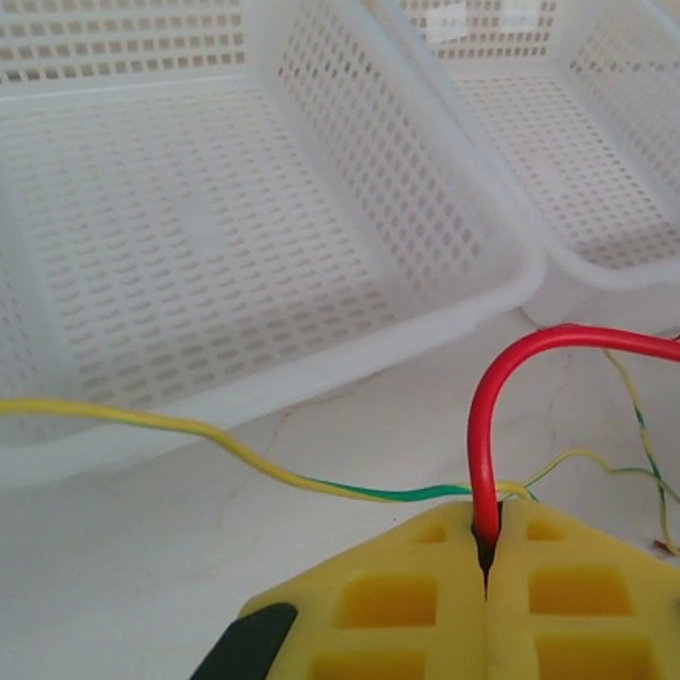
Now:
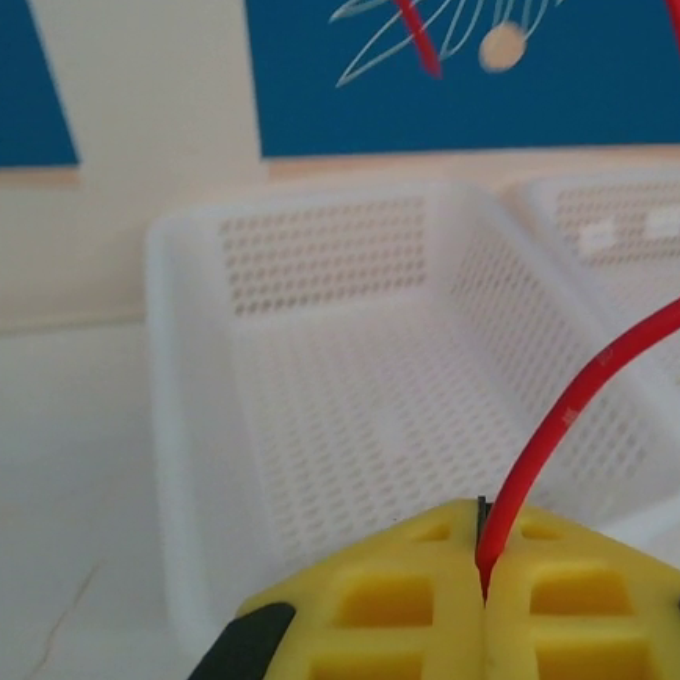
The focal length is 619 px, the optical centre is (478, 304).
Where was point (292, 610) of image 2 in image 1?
on the gripper
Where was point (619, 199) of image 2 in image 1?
out of view
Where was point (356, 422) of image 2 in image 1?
[162, 217]
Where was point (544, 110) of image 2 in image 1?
out of view
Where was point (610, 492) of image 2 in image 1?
[443, 288]
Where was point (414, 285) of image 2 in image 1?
[231, 65]
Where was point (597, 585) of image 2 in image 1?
on the gripper
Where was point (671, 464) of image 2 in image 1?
[504, 256]
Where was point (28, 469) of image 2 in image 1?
out of view
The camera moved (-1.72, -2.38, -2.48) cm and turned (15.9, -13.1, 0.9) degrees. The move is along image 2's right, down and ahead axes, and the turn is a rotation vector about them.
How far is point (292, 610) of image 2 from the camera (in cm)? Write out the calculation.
Match in image 1: it moves with the camera, so can't triangulate
Estimated depth ≈ 6.2 cm
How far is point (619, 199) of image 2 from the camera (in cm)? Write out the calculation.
Match in image 1: out of view, so can't triangulate
Estimated depth ≈ 58.7 cm
